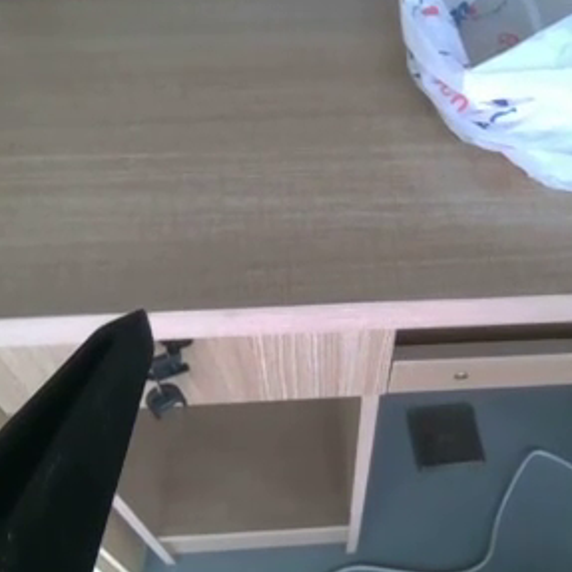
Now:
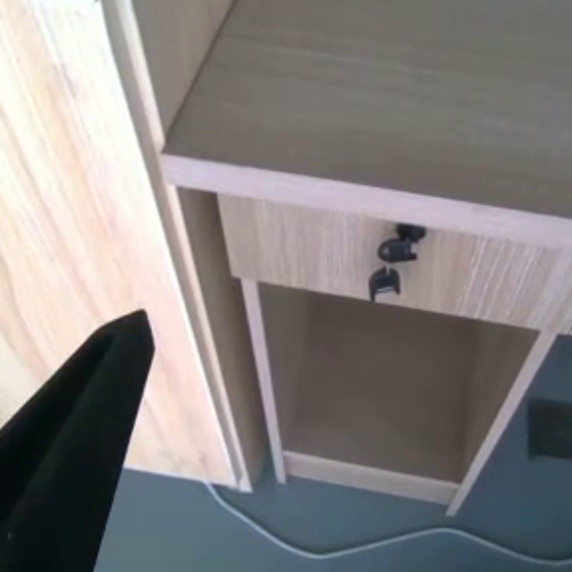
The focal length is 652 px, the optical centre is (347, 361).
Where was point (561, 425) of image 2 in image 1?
[443, 429]
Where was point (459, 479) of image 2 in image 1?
[346, 521]
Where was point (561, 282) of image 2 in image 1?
[356, 352]
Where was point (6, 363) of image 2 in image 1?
out of view
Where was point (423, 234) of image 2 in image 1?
[189, 344]
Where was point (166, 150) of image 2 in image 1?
out of view
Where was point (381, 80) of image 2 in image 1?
[108, 176]
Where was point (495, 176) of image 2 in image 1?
[244, 269]
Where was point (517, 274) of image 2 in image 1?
[308, 354]
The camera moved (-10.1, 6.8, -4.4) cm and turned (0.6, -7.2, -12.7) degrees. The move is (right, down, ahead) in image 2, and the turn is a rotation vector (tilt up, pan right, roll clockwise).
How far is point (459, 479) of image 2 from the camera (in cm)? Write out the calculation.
Match in image 1: (346, 521)
Lens distortion: small
Without the rotation = (346, 521) rotated by (-0.6, 7.2, 12.7) degrees = (391, 534)
Shift in x = 391 - 459 = -68 px
Pixels from centre = 391 - 347 = 44 px
Depth = (focal length * move right - pixels from centre * move ahead) / shift = (652 * (-10.1) - 44 * (-4.4)) / (-68) = (-6585.2 - (-193.6)) / (-68) = -6391.6 / (-68) = 94.0 cm
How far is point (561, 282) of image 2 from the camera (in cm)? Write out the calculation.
Match in image 1: (356, 352)
Lens distortion: small
Without the rotation = (356, 352) rotated by (-0.6, 7.2, 12.7) degrees = (439, 370)
Shift in x = 439 - 561 = -122 px
Pixels from centre = 439 - 347 = 92 px
Depth = (focal length * move right - pixels from centre * move ahead) / shift = (652 * (-10.1) - 92 * (-4.4)) / (-122) = (-6585.2 - (-404.8)) / (-122) = -6180.4 / (-122) = 50.7 cm
